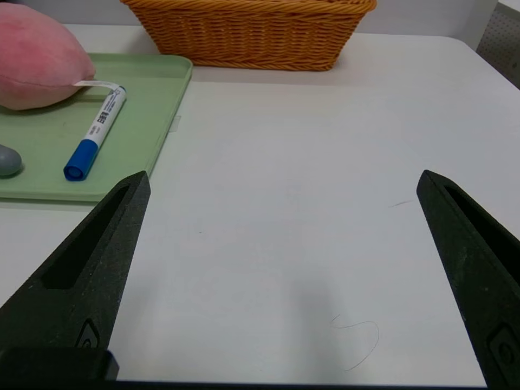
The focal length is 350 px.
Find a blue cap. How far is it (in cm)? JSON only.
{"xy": [79, 164], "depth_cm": 27.6}
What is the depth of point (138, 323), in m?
0.20
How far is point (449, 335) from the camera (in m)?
0.19
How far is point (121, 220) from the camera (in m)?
0.09
